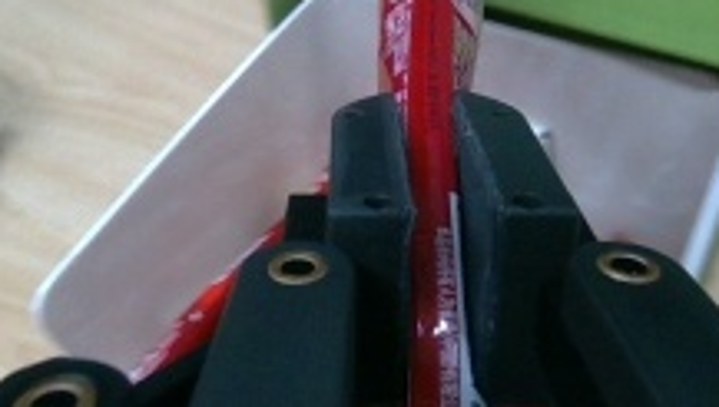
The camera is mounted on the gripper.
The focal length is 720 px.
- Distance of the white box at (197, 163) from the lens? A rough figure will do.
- Somewhere near 209 mm.
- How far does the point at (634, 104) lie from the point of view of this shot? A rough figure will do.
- I'd say 192 mm.
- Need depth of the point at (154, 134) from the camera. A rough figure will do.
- 372 mm.
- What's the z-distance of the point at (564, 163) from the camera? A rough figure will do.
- Maybe 227 mm.
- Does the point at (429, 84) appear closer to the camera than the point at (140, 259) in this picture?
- yes
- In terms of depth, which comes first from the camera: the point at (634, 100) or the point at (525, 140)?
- The point at (525, 140) is nearer the lens.
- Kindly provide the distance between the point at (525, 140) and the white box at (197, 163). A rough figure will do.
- I get 136 mm.
